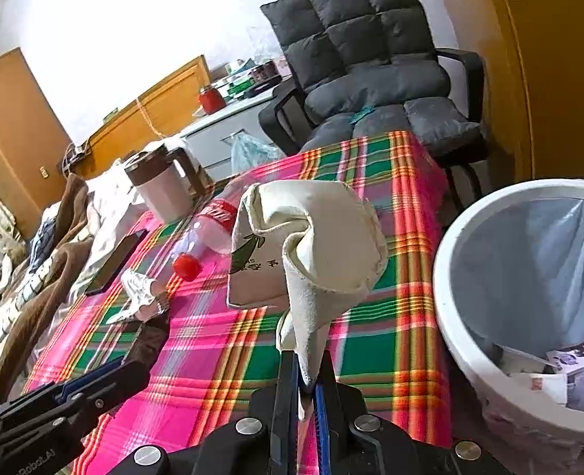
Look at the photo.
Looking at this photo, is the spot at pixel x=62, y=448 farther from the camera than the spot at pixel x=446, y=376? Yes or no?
No

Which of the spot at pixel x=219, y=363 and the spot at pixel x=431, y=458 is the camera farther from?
The spot at pixel x=219, y=363

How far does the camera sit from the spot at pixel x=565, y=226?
Around 23.6 centimetres

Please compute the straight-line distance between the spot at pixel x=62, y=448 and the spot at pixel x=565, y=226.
Around 40.9 centimetres

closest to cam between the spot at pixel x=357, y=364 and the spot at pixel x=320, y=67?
The spot at pixel x=357, y=364

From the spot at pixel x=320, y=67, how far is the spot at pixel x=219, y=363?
Around 84.9 centimetres

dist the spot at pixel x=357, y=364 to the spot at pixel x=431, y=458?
Around 14.0 centimetres

